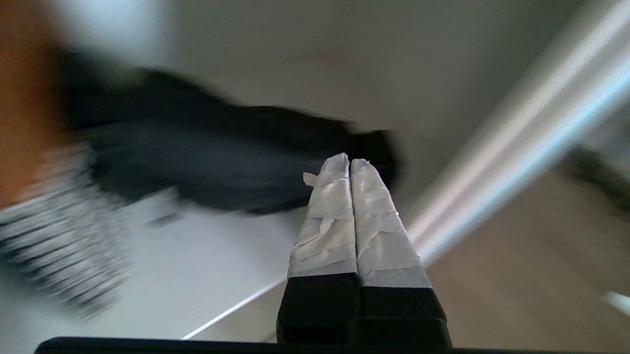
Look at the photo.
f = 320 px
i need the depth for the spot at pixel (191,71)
59.6 cm
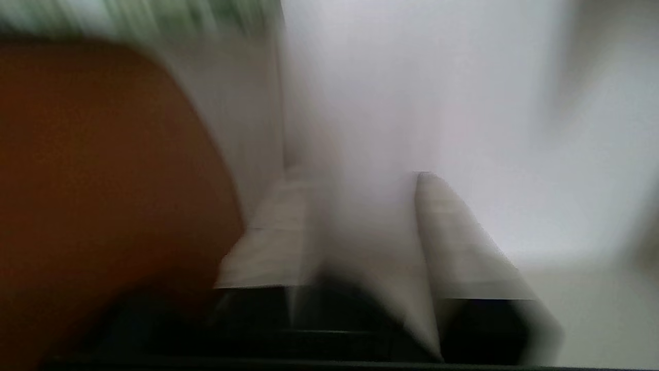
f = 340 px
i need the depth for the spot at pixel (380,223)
49.4 cm
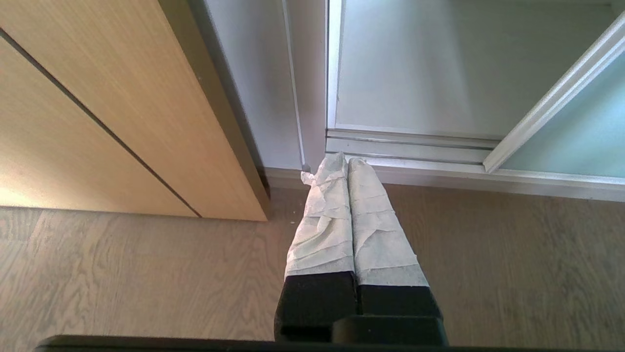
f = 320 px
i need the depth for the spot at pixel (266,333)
61.0 cm
